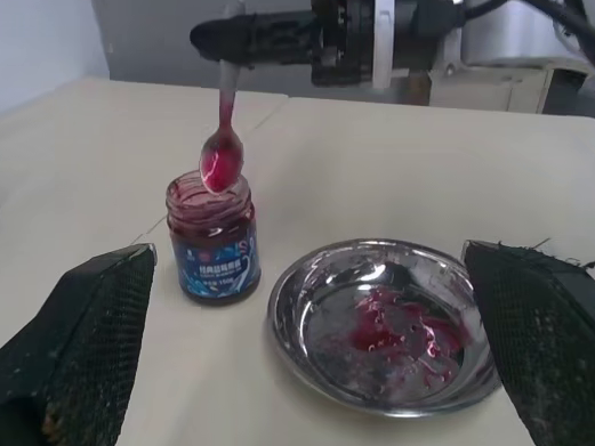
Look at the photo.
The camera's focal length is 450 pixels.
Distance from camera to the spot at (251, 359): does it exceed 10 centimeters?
yes
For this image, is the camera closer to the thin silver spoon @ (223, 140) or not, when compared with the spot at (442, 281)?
yes
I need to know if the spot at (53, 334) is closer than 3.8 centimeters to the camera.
no
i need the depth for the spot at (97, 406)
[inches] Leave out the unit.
2.7
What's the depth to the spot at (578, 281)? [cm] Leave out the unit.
7.3
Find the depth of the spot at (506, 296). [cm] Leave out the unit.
8.7
